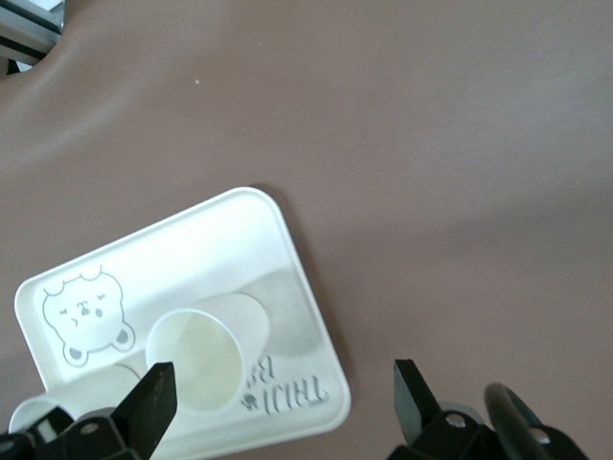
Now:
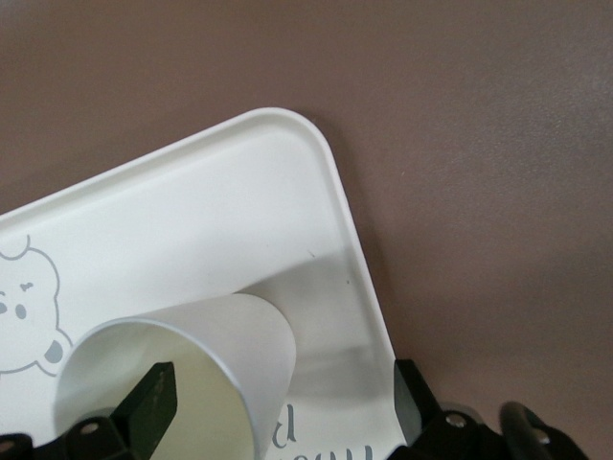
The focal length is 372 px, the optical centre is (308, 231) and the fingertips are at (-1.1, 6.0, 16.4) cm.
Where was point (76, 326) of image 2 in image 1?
[135, 319]
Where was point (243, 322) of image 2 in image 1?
[235, 308]
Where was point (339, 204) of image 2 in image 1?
[286, 241]
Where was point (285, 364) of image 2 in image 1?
[262, 331]
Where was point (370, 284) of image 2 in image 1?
[308, 287]
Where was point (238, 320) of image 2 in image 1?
[232, 307]
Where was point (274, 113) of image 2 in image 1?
[245, 190]
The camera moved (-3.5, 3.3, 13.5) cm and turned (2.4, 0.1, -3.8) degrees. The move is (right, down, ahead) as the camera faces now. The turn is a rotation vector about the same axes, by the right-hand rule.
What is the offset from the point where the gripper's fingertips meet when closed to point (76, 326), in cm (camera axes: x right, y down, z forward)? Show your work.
Match in image 1: (135, 319)
Lens distortion: small
Without the rotation = (135, 319) rotated by (-2.4, -0.1, 3.8) degrees = (126, 324)
Disparity in x = 126 − 76 = 50 px
Pixels from centre = 126 − 308 = -182 px
Depth = (focal length × move right − pixels from centre × move ahead) ÷ disparity = (372 × (-3.5) − (-182) × 13.5) ÷ 50 = (-1302 − (-2457)) ÷ 50 = 1155 ÷ 50 = 23.1 cm
Right of the camera ≈ -14.6 cm
Down from the camera ≈ 6.0 cm
From the fingertips = (right, down, depth) − fingertips = (-14.6, 6.0, 23.1) − (-1.1, 6.0, 16.4) = (-13.5, 0.0, 6.7) cm
Would closing now pinch that exact spot? no
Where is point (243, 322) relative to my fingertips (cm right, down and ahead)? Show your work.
Match in image 1: (235, 308)
Lens distortion: small
Without the rotation = (235, 308) rotated by (-2.4, -0.1, 3.8) degrees = (228, 319)
Disparity in x = 228 − 243 = -15 px
Pixels from centre = 228 − 308 = -80 px
Depth = (focal length × move right − pixels from centre × move ahead) ÷ disparity = (372 × (-3.5) − (-80) × 13.5) ÷ (-15) = (-1302 − (-1080)) ÷ (-15) = -222 ÷ (-15) = 14.8 cm
Right of the camera = (x − centre x) × depth ÷ focal length = (243 − 308) × 14.8 ÷ 372 = -2.6 cm
Down from the camera = (y − centre y) × depth ÷ focal length = (322 − 231) × 14.8 ÷ 372 = 3.6 cm
From the fingertips = (right, down, depth) − fingertips = (-2.6, 3.6, 14.8) − (-1.1, 6.0, 16.4) = (-1.5, -2.4, -1.6) cm
Would closing now pinch that exact spot? no
